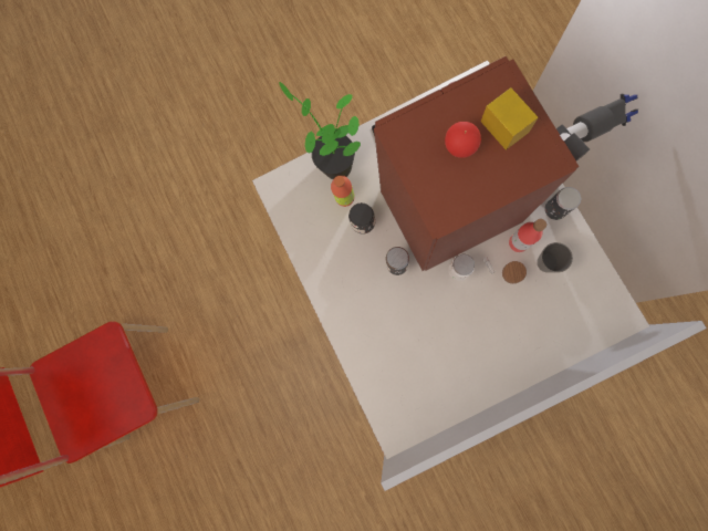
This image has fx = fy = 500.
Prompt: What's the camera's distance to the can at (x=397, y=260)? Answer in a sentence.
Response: The camera is 1.4 metres from the can at (x=397, y=260).

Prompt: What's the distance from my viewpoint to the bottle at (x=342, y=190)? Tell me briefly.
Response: Roughly 1.4 metres.

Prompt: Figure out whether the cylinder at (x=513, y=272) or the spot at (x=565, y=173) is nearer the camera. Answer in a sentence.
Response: It's the spot at (x=565, y=173).

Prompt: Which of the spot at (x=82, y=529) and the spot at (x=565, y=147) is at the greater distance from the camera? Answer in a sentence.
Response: The spot at (x=82, y=529) is the farther one.

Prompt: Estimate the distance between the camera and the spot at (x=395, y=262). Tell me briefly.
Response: Approximately 1.4 metres.

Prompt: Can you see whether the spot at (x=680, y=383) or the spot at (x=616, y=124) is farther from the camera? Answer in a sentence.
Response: The spot at (x=680, y=383), it's more distant.

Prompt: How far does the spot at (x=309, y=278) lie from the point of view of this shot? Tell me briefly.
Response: 1.5 metres.

